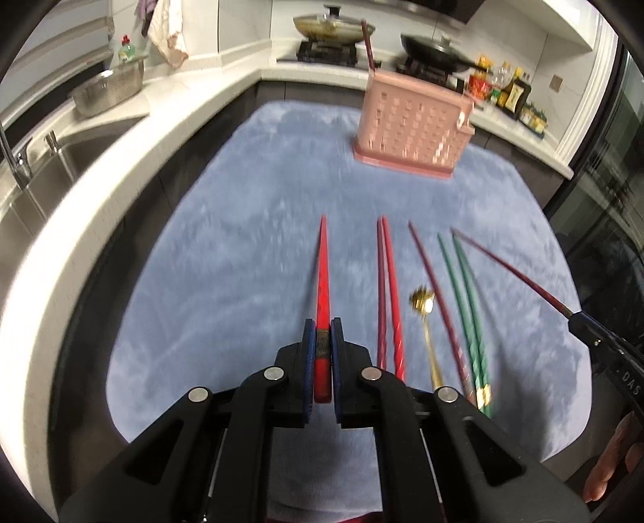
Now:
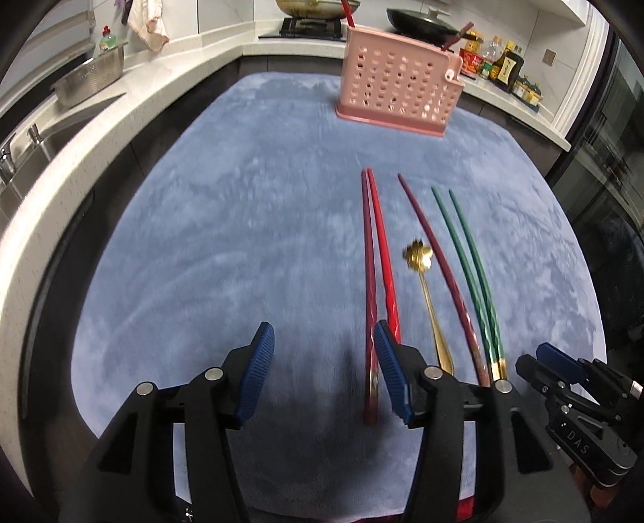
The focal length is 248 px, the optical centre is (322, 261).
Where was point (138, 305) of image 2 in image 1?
[180, 335]
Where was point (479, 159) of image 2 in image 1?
[483, 201]
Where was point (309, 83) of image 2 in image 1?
[327, 117]
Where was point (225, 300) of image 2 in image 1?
[262, 336]
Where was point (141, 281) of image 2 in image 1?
[181, 313]
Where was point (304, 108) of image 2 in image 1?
[324, 148]
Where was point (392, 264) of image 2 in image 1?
[400, 307]
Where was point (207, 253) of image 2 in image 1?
[244, 293]
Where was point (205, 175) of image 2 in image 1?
[236, 215]
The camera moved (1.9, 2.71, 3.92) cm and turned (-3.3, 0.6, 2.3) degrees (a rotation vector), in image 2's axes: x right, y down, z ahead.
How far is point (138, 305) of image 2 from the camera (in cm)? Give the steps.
Match in image 1: (180, 335)
Lens distortion: too large to triangulate
Estimated depth ≈ 16.0 cm
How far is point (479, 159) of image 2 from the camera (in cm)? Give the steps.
Match in image 1: (483, 201)
Lens distortion: too large to triangulate
Estimated depth ≈ 32.5 cm
